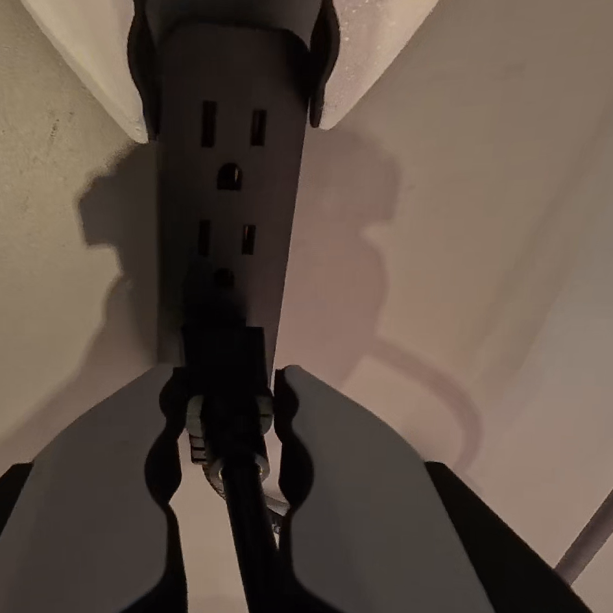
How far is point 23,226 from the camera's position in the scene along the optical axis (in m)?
0.16

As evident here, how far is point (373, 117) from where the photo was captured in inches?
6.97

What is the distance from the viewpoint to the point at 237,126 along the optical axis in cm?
14.0

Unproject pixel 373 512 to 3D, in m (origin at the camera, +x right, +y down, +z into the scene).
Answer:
(0.010, 0.034, 0.082)

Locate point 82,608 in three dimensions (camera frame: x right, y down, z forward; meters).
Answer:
(-0.030, 0.040, 0.060)

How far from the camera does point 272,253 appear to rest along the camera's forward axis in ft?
0.51

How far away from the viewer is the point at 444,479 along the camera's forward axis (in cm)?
9.1

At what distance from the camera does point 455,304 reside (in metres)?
0.22

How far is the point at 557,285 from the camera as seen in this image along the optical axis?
0.741 feet

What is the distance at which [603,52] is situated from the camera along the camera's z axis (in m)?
0.19

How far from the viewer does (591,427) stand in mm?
271
